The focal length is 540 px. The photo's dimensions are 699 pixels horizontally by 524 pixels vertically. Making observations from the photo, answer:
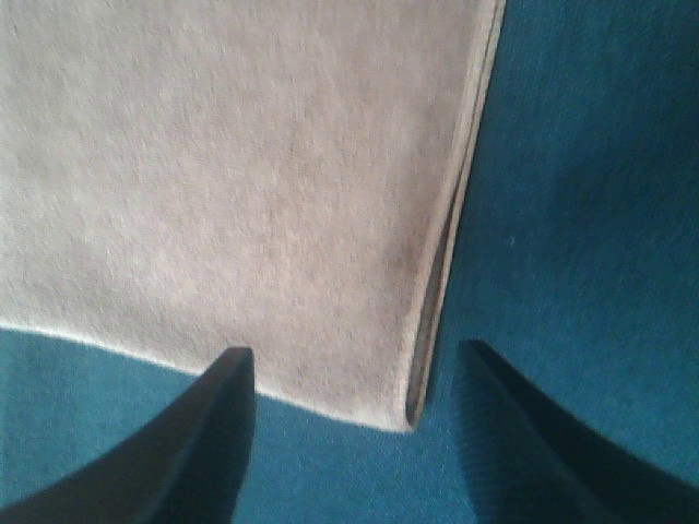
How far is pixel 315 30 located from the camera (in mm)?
176

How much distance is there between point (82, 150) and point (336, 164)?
0.099 meters

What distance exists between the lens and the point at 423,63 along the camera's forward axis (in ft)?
0.556

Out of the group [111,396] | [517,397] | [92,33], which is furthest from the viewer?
[111,396]

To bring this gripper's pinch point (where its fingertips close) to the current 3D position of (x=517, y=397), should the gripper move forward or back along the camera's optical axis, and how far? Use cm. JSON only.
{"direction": "back", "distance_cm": 2.9}

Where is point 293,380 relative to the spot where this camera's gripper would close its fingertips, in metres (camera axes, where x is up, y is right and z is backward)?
(-0.020, -0.021, -0.086)

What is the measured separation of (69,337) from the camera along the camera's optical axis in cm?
22.7

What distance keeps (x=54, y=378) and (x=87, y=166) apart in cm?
9.5

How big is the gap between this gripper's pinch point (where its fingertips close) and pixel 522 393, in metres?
0.041

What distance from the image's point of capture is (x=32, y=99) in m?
0.208

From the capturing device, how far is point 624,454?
0.248 ft

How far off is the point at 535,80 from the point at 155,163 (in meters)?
0.133

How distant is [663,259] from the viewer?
16.4cm

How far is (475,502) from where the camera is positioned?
0.349ft

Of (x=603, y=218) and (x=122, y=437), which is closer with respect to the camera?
(x=603, y=218)

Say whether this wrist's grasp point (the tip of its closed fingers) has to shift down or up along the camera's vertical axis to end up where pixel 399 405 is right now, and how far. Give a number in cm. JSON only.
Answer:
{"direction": "down", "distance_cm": 2.7}

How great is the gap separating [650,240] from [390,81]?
92 millimetres

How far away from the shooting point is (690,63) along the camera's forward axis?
5.99 inches

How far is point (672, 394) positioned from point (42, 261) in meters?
0.234

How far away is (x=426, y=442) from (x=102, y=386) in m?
0.135

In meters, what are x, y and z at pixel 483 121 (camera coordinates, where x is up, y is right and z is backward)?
(0.038, 0.041, -0.170)

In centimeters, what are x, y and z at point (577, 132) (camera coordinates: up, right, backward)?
(3.3, 6.8, -16.3)

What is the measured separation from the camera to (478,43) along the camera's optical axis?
0.540ft

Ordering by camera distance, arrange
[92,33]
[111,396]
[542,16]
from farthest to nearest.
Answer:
[111,396]
[92,33]
[542,16]

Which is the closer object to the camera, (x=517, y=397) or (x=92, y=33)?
(x=517, y=397)

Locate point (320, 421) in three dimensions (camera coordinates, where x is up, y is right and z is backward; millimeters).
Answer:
(-67, -11, -207)
